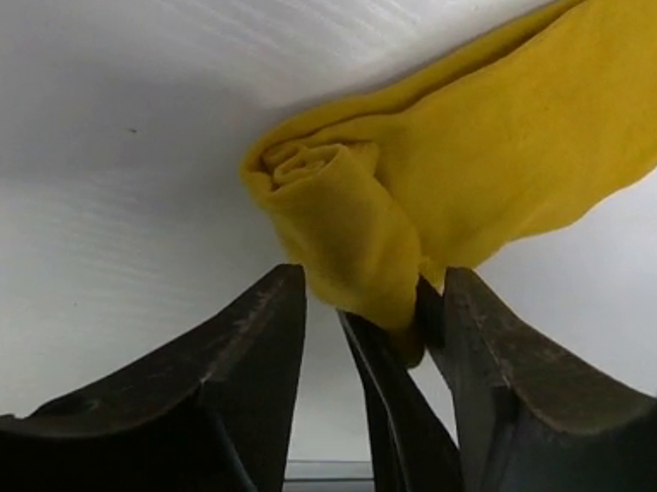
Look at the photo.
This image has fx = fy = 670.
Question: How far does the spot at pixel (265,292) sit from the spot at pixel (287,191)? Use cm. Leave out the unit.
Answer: 2.6

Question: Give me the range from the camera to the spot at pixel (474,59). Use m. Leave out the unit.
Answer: 0.177

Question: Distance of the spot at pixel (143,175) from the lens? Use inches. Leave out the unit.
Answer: 6.6

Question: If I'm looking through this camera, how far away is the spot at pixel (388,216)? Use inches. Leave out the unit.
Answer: 6.7

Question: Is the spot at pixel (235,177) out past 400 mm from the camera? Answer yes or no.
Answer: No.

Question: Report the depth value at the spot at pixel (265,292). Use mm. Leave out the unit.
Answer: 147

